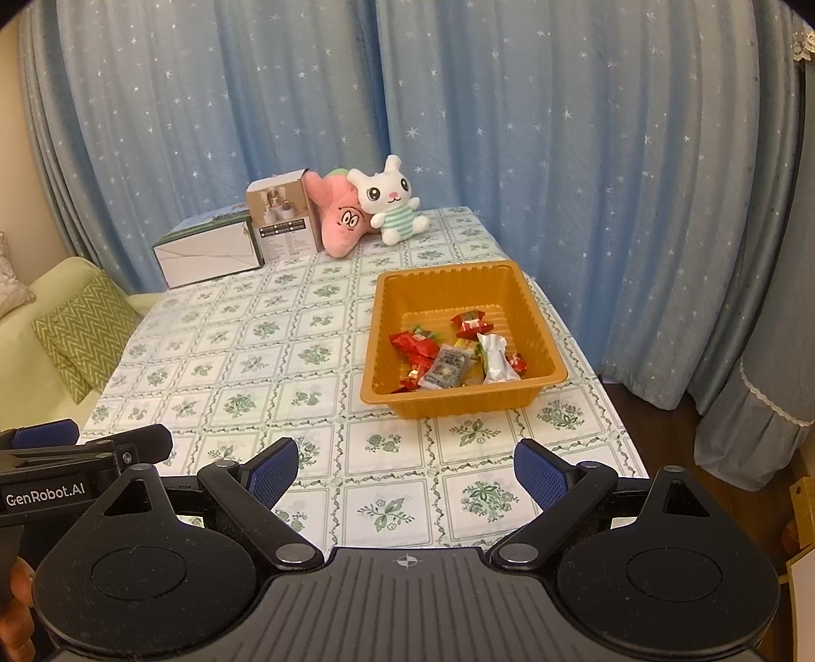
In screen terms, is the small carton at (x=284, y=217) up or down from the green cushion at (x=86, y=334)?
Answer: Up
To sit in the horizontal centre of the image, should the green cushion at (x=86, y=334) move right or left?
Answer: Right
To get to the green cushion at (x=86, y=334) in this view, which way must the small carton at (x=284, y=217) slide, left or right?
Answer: Left
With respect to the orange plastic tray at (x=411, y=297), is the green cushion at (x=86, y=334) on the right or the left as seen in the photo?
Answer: Left
